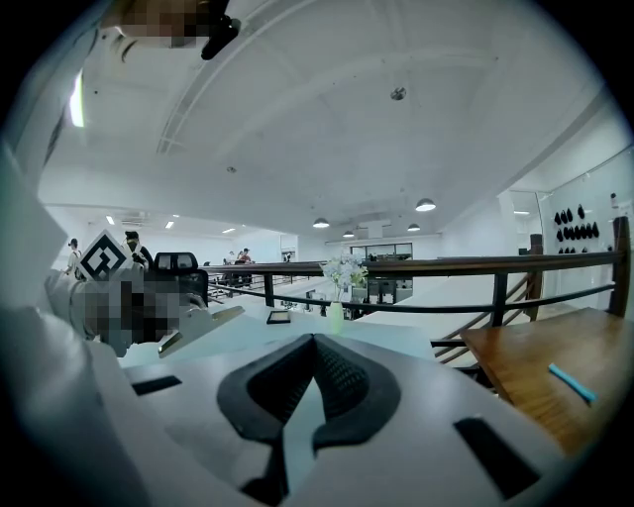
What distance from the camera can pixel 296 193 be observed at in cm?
373.7

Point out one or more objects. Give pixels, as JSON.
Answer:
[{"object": "rod", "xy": [572, 382]}]

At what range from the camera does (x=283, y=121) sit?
1864 millimetres

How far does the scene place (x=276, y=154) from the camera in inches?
97.68

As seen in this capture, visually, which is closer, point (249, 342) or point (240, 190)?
point (249, 342)

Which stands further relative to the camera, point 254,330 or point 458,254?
point 458,254

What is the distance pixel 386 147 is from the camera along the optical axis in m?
2.462

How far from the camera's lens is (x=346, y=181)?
3.559 m

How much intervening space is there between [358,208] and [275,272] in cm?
460.2

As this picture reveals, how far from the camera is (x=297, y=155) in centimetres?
262.2

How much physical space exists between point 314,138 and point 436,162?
111.22 inches

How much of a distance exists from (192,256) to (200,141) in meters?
2.149

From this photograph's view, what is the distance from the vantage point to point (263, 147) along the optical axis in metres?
2.229

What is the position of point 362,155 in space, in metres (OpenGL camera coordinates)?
(0.928, 2.183, -2.748)

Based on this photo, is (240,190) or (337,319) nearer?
(337,319)

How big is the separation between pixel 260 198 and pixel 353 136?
2506mm

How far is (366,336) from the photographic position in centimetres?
50.3

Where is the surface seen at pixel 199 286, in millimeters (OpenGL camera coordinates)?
(-1021, -243, -1076)
